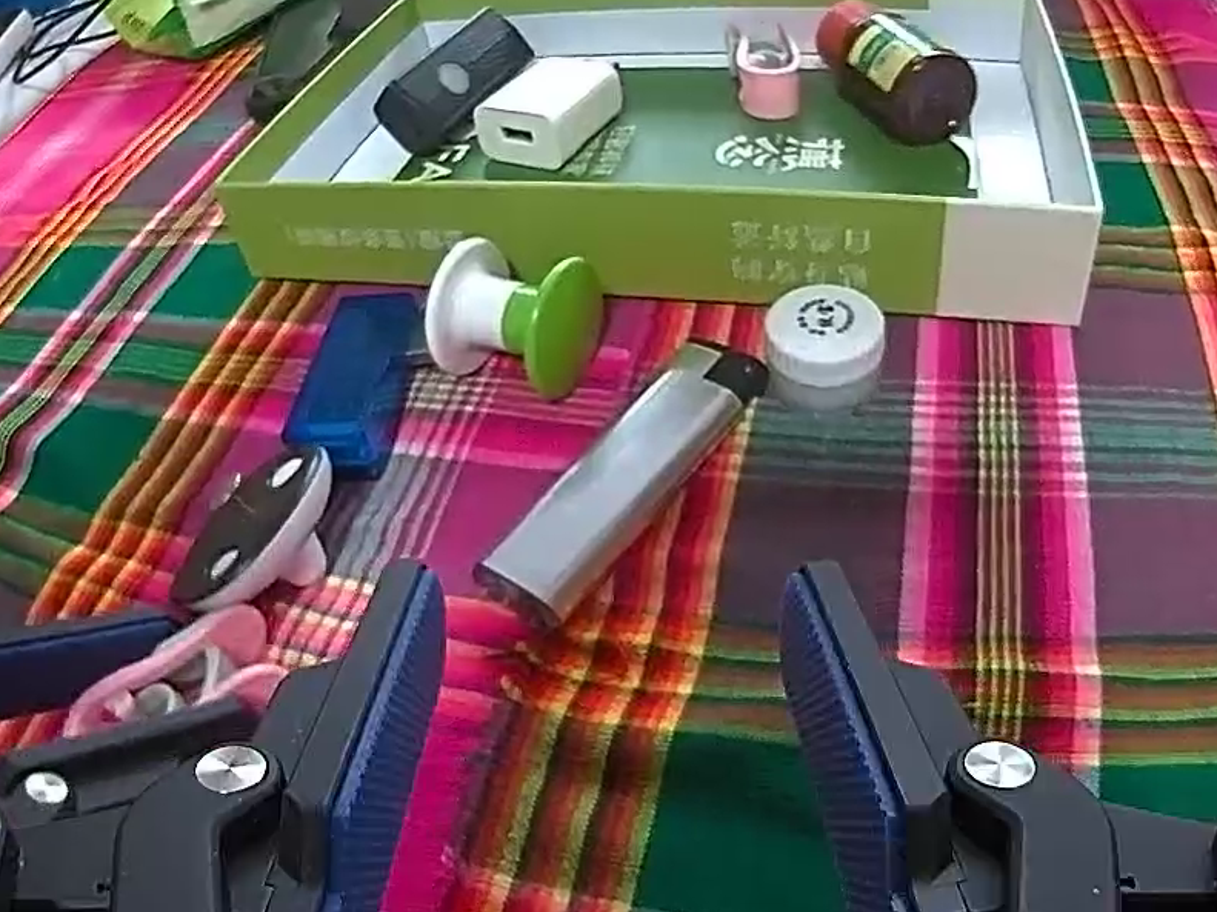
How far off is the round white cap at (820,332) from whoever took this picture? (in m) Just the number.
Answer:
0.199
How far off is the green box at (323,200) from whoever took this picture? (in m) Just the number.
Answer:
0.247
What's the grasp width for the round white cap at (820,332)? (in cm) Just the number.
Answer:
2.6
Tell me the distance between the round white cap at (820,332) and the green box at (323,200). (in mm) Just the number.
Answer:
136
